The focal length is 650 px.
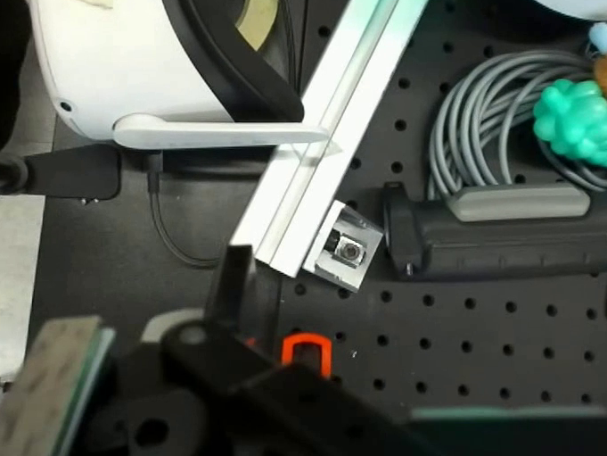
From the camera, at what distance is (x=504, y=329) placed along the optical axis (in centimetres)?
41.1

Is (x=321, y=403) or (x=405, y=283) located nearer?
(x=321, y=403)

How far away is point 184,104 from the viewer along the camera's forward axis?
319mm

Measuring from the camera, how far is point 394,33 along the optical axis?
1.306ft

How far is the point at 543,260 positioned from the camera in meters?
0.368

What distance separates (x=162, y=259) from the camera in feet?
1.337

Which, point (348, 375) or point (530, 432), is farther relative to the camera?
point (348, 375)

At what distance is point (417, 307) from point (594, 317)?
0.116 meters

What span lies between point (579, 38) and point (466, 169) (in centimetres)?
13.1

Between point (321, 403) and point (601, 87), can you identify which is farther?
point (601, 87)

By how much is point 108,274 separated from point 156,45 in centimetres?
16.2

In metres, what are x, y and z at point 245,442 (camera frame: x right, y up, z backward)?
(-0.008, -0.031, -0.097)

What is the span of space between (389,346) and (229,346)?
12.06 inches

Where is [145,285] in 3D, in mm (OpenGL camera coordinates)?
(-96, -35, -406)

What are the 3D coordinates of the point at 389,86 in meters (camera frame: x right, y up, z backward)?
(0.056, 0.093, -0.421)

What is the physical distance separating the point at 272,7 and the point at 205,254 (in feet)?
0.537

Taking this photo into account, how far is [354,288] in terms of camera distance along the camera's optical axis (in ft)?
1.295

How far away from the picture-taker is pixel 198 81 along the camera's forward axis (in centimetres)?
31.2

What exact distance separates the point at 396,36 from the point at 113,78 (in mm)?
181

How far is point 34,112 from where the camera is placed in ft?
3.835

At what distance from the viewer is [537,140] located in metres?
0.430
